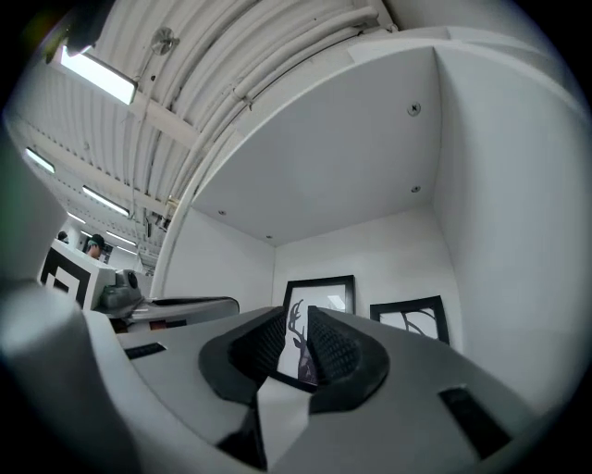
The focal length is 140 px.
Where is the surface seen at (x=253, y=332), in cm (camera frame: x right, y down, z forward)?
(-2.3, 5.3, 6.6)

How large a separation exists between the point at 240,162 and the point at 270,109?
1.045ft

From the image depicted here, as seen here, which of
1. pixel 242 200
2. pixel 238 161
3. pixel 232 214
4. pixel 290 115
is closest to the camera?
pixel 290 115

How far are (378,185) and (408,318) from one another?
0.197 meters

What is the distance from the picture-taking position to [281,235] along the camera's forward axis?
1.098 feet

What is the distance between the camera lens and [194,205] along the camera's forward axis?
0.735 ft

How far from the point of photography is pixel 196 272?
8.41 inches

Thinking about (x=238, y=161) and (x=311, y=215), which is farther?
(x=311, y=215)

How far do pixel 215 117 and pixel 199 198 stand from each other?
1.089 m

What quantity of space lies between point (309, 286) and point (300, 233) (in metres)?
0.120

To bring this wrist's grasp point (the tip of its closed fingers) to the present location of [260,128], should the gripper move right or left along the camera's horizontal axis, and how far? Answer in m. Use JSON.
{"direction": "left", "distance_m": 0.029}

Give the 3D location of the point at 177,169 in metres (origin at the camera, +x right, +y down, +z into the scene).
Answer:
(-1.723, -0.953, 1.546)

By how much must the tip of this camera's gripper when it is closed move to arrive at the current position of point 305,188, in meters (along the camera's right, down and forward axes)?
(0.020, -0.121, 0.088)

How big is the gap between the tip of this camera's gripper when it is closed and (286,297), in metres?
0.202

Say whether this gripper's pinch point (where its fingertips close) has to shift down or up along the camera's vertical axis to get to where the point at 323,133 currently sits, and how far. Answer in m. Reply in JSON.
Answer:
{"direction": "up", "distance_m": 0.157}

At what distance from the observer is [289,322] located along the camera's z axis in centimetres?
25.2

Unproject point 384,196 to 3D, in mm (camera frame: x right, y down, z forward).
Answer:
(141, -63, 200)

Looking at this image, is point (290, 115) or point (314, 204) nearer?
point (290, 115)

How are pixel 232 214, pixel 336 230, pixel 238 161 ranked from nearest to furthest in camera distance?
pixel 238 161, pixel 232 214, pixel 336 230

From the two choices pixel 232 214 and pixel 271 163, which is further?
pixel 232 214

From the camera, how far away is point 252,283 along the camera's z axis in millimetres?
306

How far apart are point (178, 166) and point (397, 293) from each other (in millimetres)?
2486

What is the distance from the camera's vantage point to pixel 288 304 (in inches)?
11.01

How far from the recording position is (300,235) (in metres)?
0.332

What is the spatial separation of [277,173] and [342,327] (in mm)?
174

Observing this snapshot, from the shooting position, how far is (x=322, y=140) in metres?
0.129

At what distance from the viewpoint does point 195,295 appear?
200mm
